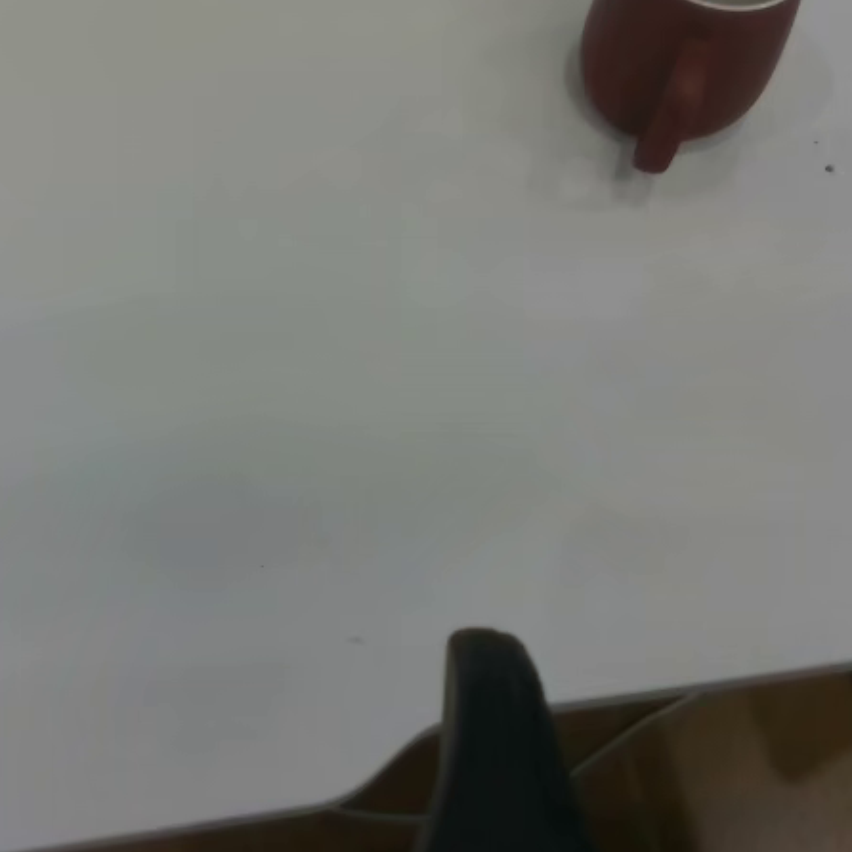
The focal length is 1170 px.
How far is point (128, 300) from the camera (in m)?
0.533
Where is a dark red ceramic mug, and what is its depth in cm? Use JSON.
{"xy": [681, 48], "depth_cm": 51.3}
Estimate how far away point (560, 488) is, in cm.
49.7
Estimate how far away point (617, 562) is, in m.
0.483
